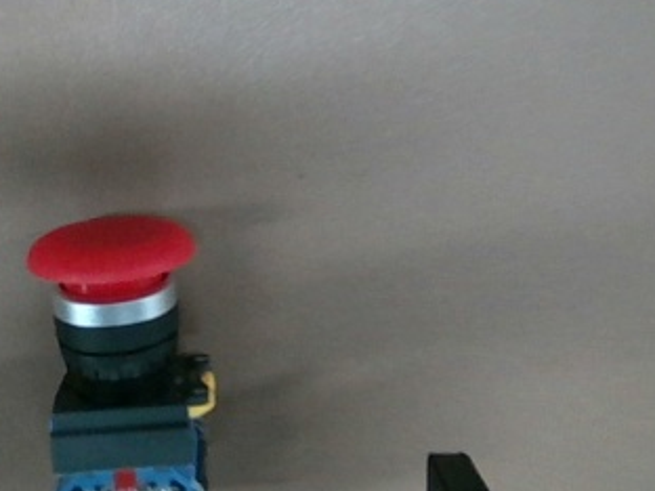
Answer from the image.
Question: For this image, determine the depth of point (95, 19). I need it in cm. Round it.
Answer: 19 cm

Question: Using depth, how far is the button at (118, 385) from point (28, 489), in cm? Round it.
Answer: 5 cm

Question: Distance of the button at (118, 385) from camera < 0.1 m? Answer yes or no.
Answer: no

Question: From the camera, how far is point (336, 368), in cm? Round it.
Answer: 22 cm

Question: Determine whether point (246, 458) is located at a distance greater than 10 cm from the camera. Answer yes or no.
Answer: yes

